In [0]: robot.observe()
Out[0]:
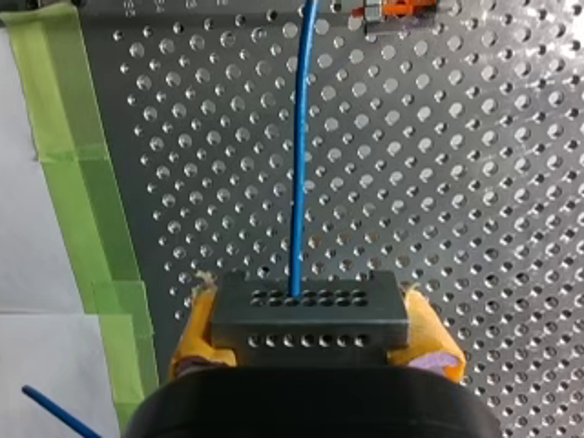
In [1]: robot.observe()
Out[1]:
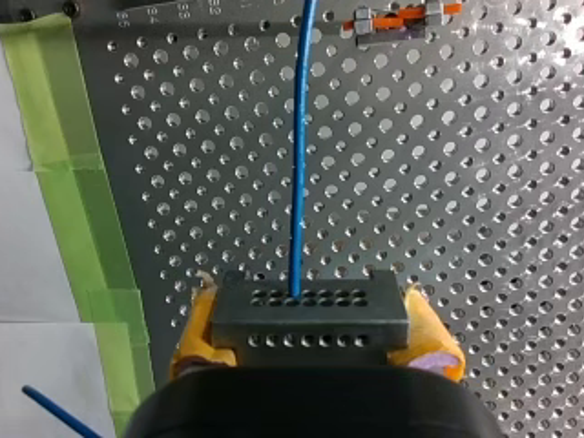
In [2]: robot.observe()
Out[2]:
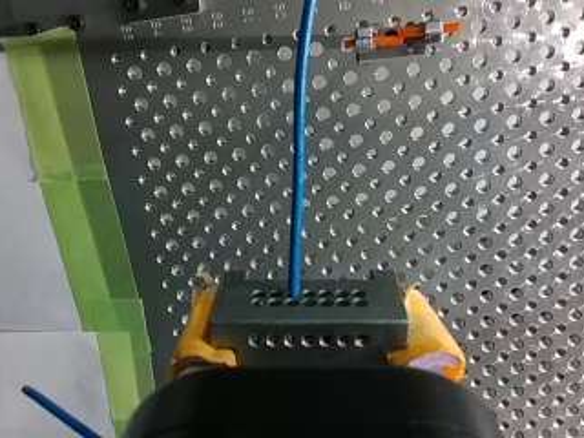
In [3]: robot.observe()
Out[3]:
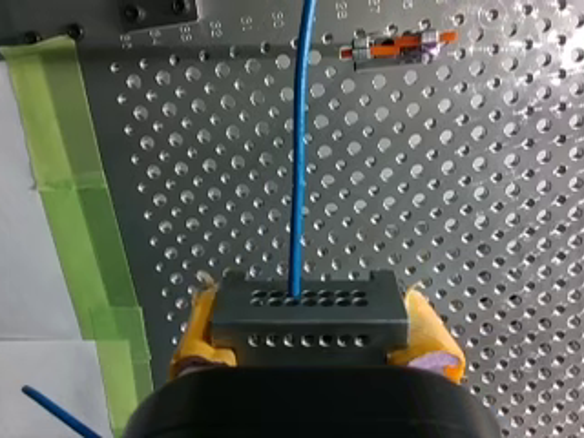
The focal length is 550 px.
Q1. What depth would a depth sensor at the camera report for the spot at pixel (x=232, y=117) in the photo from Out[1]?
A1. The camera is 367 mm from the spot at pixel (x=232, y=117) in the photo from Out[1].

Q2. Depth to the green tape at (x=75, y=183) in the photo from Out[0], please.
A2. Close to 394 mm.

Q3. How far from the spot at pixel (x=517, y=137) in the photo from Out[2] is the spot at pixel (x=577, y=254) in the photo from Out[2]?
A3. Somewhere around 93 mm.

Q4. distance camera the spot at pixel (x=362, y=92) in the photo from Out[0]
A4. It's roughly 356 mm from the lens.

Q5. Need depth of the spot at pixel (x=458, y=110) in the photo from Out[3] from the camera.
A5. Roughly 354 mm.

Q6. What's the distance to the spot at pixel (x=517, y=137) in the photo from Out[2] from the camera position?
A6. It's roughly 355 mm from the lens.

